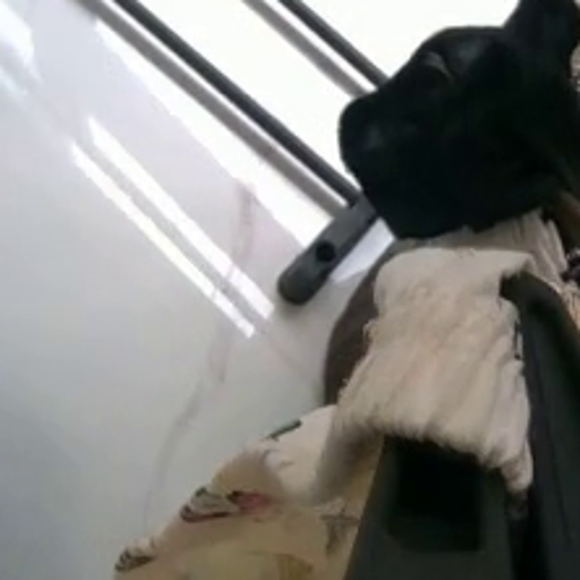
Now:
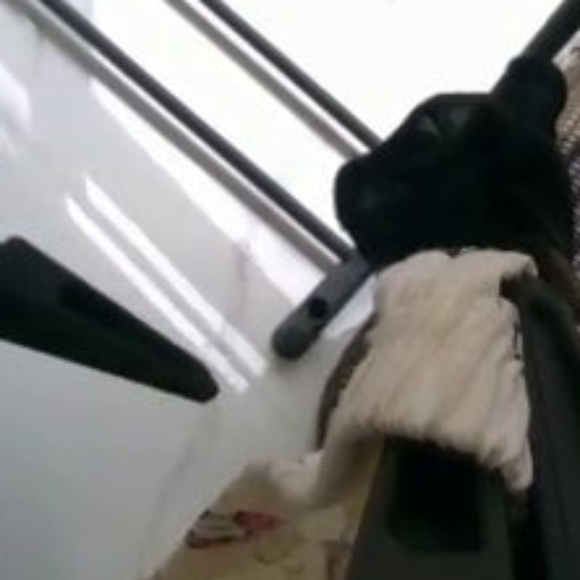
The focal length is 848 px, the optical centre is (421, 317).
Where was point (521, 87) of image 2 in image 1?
[534, 21]
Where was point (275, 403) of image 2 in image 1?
[282, 348]
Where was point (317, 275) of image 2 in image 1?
[324, 218]
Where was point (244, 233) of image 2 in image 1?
[249, 174]
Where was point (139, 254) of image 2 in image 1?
[142, 198]
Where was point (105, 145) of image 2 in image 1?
[105, 84]
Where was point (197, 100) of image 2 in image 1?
[199, 37]
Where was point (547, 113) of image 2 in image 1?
[561, 49]
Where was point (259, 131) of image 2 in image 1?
[264, 70]
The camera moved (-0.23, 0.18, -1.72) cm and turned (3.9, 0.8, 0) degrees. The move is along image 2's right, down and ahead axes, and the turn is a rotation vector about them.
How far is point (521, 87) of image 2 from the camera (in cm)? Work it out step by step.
In image 1: (534, 21)
Lens distortion: small
Without the rotation = (534, 21) rotated by (-3.9, -0.8, 0) degrees = (520, 85)
Disparity in y = 85 - 87 = -2 px, too small to triangulate
Depth ≈ 57.3 cm
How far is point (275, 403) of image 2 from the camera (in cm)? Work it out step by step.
In image 1: (282, 348)
Lens distortion: small
Without the rotation = (282, 348) rotated by (-3.9, -0.8, 0) degrees = (269, 406)
Disparity in x = 269 - 275 = -6 px, too small to triangulate
Depth ≈ 91.2 cm
